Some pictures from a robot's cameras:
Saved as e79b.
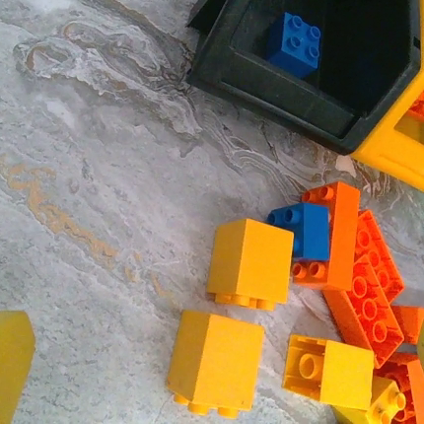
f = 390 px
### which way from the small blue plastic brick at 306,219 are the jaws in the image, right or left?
Left.

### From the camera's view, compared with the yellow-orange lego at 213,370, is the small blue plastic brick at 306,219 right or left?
Right.

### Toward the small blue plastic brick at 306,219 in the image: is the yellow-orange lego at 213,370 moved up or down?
Up.

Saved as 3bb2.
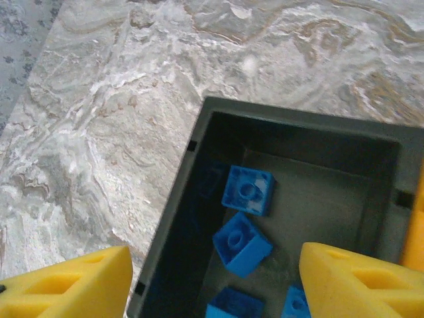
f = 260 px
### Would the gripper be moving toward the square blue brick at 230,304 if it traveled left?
No.

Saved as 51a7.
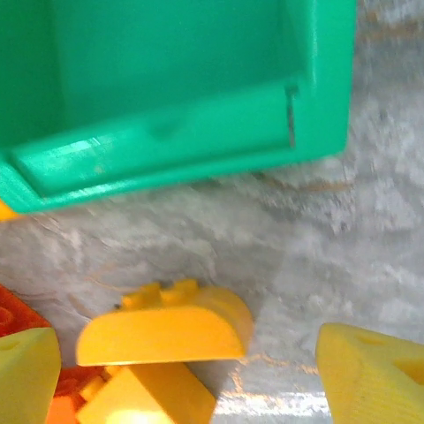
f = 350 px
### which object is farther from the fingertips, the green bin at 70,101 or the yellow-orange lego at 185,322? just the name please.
The green bin.

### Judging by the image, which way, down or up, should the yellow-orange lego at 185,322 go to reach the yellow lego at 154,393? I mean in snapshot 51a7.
Down.

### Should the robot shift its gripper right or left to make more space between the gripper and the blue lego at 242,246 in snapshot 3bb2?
Left.

